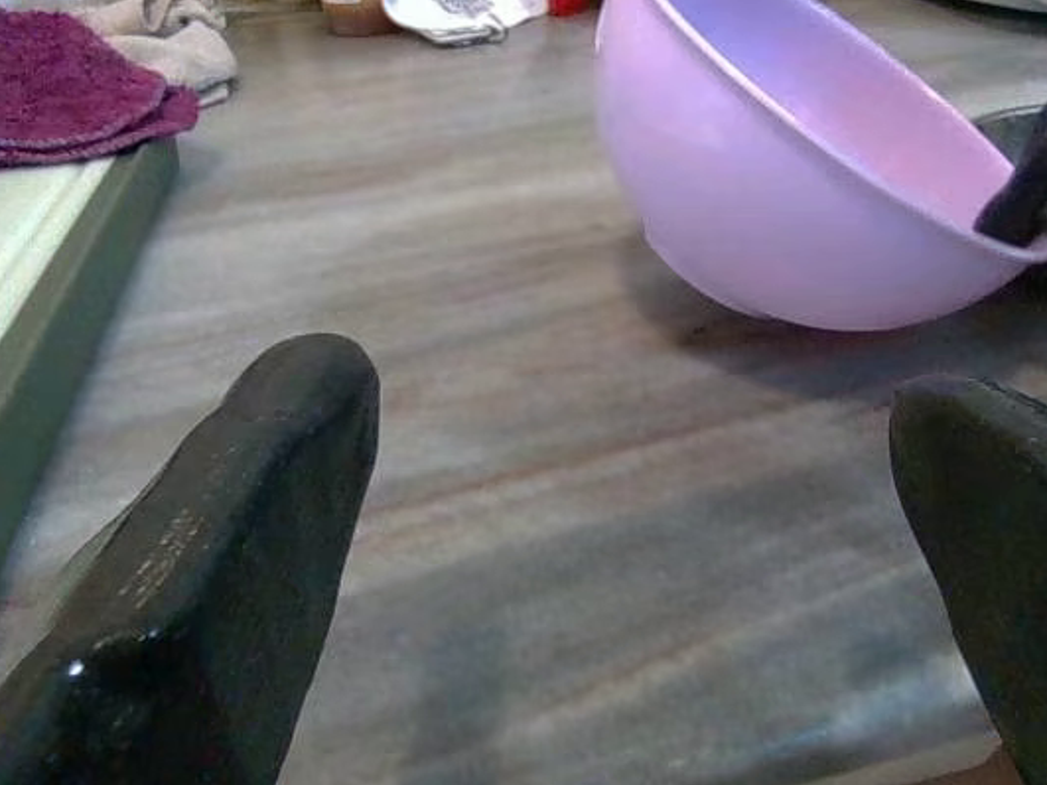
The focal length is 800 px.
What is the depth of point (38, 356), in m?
0.20
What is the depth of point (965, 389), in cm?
9.0
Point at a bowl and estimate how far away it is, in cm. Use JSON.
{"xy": [799, 176], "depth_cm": 16.6}
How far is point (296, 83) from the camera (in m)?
0.44
